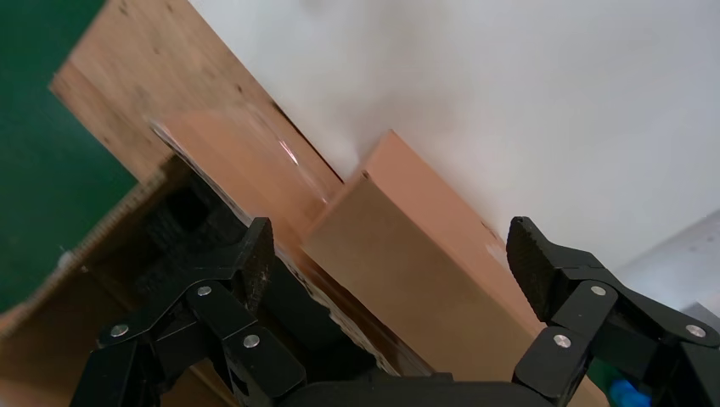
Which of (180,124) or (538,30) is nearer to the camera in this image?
(180,124)

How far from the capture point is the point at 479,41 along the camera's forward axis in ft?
1.21

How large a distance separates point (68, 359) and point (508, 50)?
0.51 meters

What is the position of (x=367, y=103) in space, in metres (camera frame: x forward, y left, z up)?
(0.400, -0.007, 0.113)

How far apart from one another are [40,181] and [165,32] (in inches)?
10.58

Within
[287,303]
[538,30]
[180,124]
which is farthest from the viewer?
[287,303]

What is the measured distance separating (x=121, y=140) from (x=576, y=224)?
1.776 ft

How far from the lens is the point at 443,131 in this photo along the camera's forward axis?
0.41 metres

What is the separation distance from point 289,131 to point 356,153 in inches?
3.07

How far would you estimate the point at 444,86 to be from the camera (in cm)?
38.8

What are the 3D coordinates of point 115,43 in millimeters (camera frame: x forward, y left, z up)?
(387, 260, 174)

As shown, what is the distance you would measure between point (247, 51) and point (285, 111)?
0.235 ft

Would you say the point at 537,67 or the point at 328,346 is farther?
the point at 328,346

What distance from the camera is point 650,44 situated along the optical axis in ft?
1.19

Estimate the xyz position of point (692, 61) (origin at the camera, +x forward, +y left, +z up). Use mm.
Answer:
(365, -330, 146)

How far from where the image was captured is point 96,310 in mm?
387

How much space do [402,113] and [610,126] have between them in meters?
0.22

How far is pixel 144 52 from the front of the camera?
0.39m

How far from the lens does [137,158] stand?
0.43m

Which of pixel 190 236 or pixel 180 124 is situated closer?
pixel 180 124

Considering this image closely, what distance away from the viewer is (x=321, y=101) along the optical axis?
40.1 centimetres

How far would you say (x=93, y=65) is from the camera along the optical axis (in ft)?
1.30

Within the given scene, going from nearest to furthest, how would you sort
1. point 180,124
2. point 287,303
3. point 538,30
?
1. point 180,124
2. point 538,30
3. point 287,303
